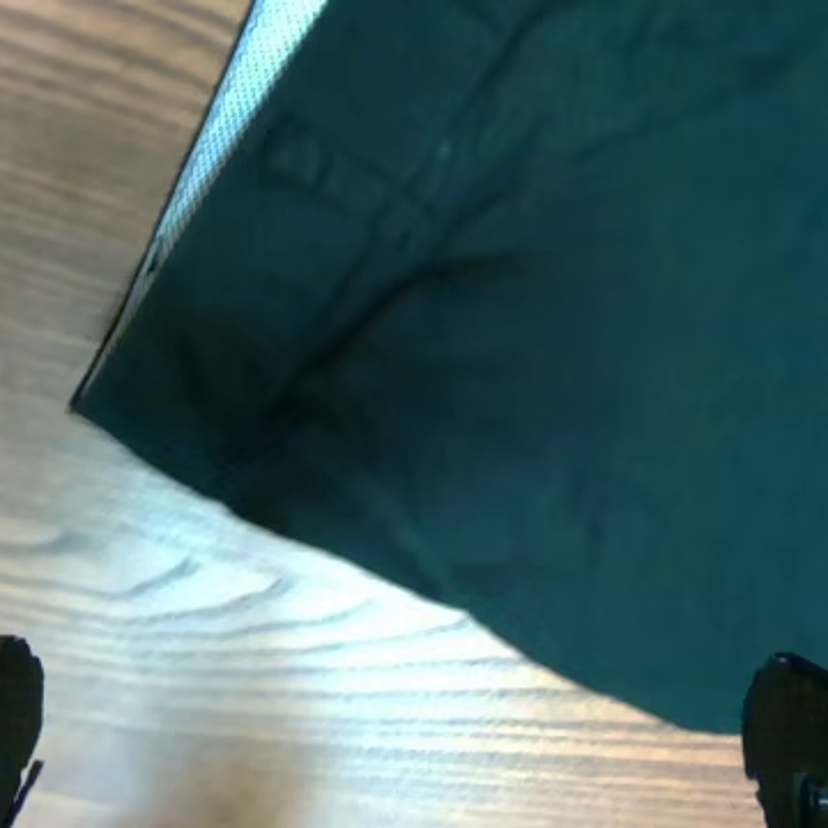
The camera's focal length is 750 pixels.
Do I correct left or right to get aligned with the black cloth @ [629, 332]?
Right.
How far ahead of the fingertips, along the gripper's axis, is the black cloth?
About 5.2 inches.
